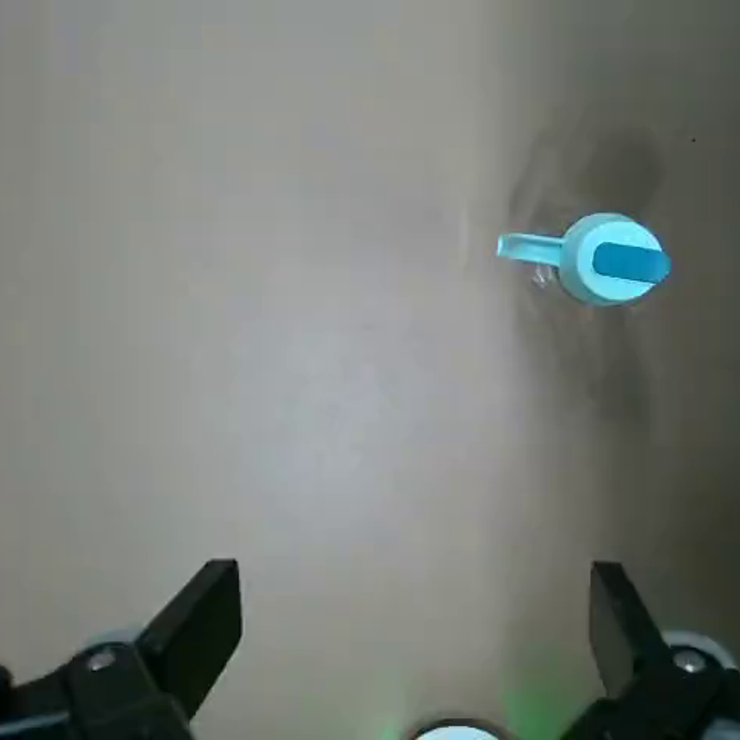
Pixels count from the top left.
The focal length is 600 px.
**Question:** Lateral shift needed to align the end effector with the seasoning bottle seen at x=605, y=262?
A: left: 10.7 cm
B: right: 10.7 cm
**Answer:** B

**Question:** how far do the fingers have to go forward to get to the seasoning bottle seen at x=605, y=262
A: 26.1 cm
B: 18.5 cm
**Answer:** A

